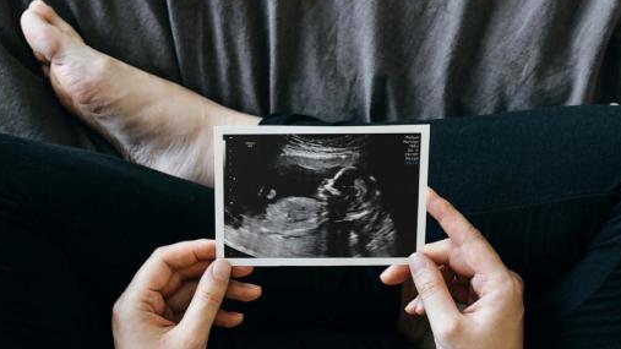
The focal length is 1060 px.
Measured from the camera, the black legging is 76.5 centimeters away.
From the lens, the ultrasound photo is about 74.3 centimeters away.
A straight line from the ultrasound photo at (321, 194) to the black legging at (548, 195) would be 16.4 centimeters long.
